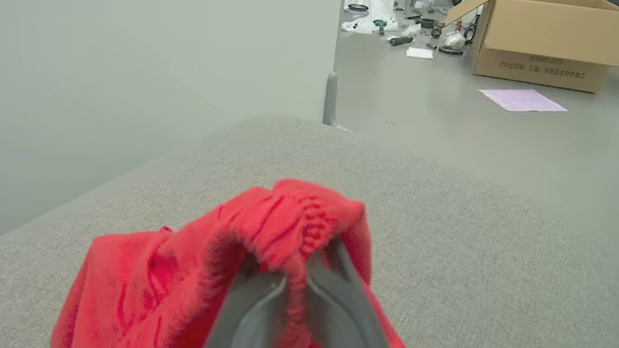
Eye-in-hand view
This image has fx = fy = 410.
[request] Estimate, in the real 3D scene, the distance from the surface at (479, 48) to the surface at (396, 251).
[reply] It comes to 65.1 inches.
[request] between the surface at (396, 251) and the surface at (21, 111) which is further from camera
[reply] It's the surface at (21, 111).
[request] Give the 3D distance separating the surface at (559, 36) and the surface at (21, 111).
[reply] Straight line: 67.7 inches.
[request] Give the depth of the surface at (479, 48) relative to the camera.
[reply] About 69.6 inches from the camera.
